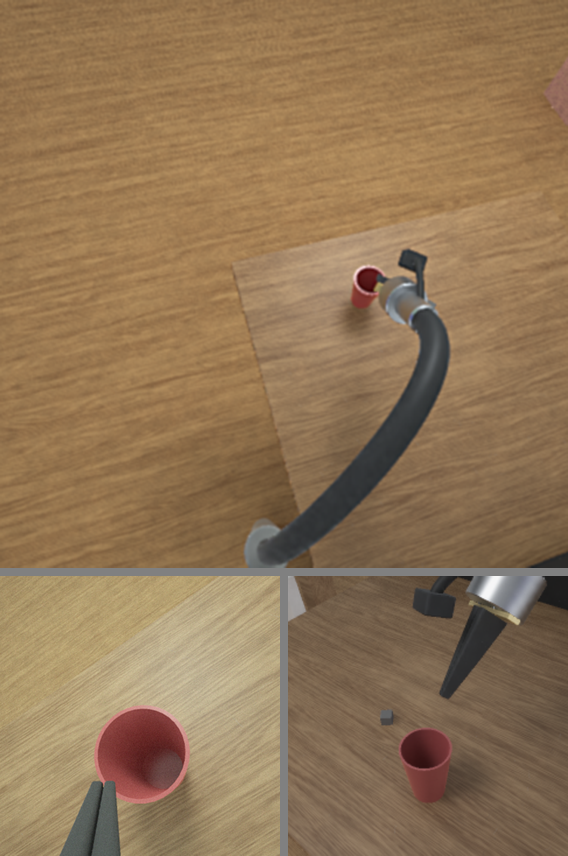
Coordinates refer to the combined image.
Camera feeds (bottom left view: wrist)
Is the cup @ [142, 753] still farther away than 0.4 m along the line the tool tip is pointing?
[A] No [B] Yes
[A] No
With respect to the gripper, is the cup @ [142, 753] located on the left or on the right?
[A] left [B] right
[B] right
